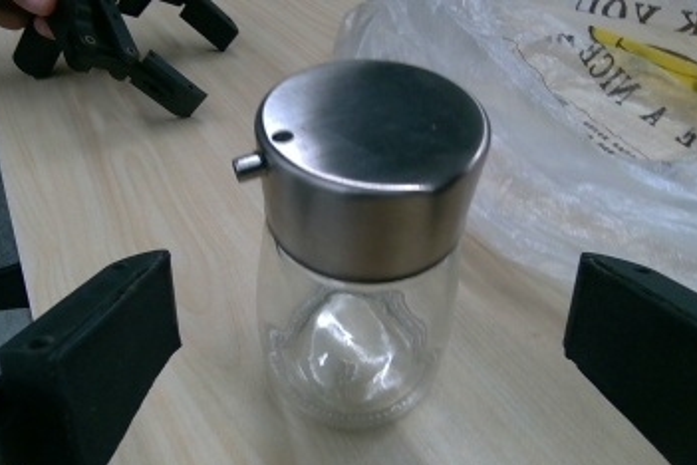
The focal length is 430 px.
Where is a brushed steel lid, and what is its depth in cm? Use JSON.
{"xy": [366, 161], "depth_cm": 8.4}
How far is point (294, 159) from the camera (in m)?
0.084
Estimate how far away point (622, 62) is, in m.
0.300
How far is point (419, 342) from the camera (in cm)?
18.0
